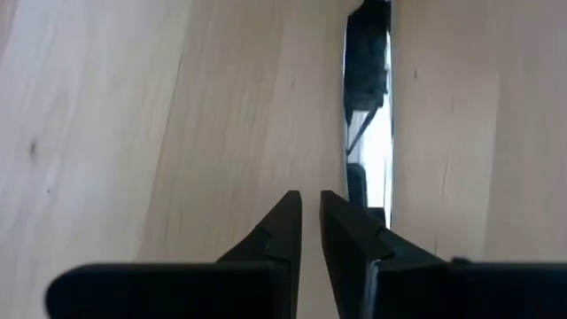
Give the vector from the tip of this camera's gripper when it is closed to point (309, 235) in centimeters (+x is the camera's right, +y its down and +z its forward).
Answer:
(0.1, 1.3, 0.9)

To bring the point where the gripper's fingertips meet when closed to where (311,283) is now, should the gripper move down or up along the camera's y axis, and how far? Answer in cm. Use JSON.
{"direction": "down", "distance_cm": 3.2}

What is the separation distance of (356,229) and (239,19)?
0.109m

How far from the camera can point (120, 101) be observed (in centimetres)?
13.5

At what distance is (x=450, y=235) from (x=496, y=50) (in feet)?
0.259

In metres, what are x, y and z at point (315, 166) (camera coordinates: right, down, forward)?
(0.014, 0.004, 0.122)

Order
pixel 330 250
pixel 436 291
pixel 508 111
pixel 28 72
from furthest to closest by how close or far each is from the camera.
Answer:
pixel 28 72
pixel 508 111
pixel 330 250
pixel 436 291

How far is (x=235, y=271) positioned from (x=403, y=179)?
9.9 cm

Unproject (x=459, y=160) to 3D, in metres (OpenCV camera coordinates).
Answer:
(0.071, 0.001, 0.116)

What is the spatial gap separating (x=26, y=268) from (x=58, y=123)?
0.219 ft

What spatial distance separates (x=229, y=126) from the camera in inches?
5.02

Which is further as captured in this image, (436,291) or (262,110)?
(262,110)

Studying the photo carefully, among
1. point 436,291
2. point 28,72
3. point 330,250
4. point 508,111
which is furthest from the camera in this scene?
point 28,72

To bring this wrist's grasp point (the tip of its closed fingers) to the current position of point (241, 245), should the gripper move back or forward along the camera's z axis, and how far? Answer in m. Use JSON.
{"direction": "back", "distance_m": 0.043}

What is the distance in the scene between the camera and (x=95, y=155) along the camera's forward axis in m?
0.133

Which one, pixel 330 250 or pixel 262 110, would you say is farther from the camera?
pixel 262 110

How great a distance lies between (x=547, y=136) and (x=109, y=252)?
7.40 inches

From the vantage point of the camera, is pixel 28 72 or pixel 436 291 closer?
pixel 436 291

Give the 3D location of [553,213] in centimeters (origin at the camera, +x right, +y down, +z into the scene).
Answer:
(10.4, 2.2, 11.0)

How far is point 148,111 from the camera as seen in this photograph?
13.3 centimetres

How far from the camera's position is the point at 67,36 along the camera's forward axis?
14.3 cm

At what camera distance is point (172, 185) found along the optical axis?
0.127 metres

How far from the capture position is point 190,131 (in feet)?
0.424

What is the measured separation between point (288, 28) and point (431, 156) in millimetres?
83

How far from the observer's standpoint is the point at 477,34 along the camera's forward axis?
0.122 meters

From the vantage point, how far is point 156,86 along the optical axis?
0.439 feet

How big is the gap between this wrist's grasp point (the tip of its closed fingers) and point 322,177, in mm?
17
